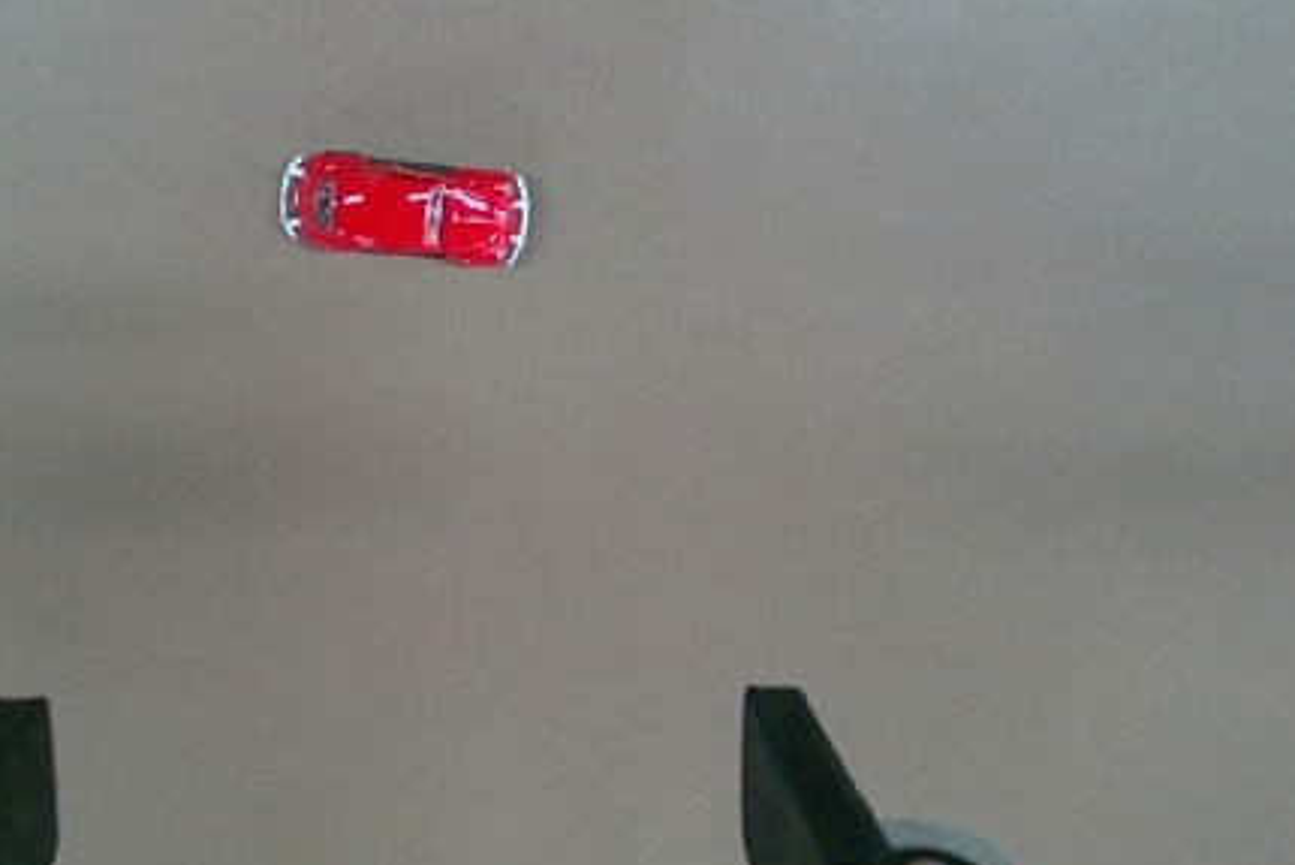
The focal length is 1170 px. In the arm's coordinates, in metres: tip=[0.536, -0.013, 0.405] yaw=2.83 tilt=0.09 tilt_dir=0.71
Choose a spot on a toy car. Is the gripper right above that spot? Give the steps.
Toy car: pixel (405, 209)
Going straight down, the gripper lands at: (498, 263)
Offset right in the image ≈ -0.042 m
Offset up in the image ≈ 0.027 m
Image right, in the arm's axes = (cos(yaw), sin(yaw)) = (cos(2.83), sin(2.83)) = (-0.952, 0.307)
Image up, in the arm's axes = (-sin(yaw), cos(yaw)) = (-0.307, -0.952)
Move = offset right × image right + offset up × image up = -0.042 × (-0.952, 0.307) + 0.027 × (-0.307, -0.952) = (0.032, -0.039) m
Goal = tip + move = (0.536, -0.013) + (0.032, -0.039) = (0.568, -0.052) m
Distance to move = √(0.032² + (-0.039)²) = 0.050 m
Lined up (within 0.02 m)? 0.050 ≥ 0.02, so no
